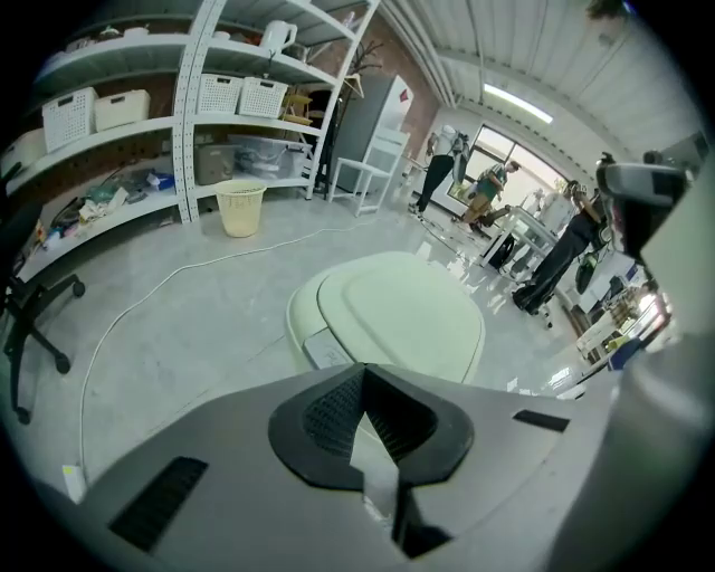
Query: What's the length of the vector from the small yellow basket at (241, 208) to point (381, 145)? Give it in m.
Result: 1.456 m
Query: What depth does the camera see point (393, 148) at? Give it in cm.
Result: 133.7 cm
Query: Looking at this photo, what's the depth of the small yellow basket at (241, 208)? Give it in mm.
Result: 673 mm
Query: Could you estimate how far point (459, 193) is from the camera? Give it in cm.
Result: 384.0 cm
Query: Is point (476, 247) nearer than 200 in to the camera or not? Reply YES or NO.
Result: YES
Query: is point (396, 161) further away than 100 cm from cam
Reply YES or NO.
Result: YES
